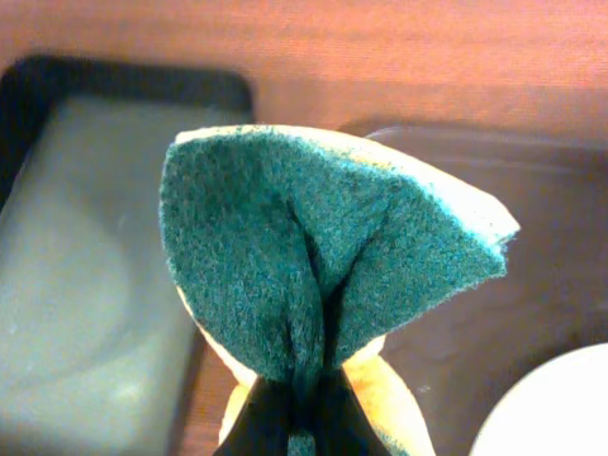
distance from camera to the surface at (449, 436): 22.2 cm.
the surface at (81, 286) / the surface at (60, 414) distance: 7.9 cm.
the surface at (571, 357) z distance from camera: 22.1 cm.
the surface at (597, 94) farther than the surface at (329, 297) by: 18.2 cm.
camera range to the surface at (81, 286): 27.5 cm.
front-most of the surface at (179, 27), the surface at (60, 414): The surface at (60, 414).
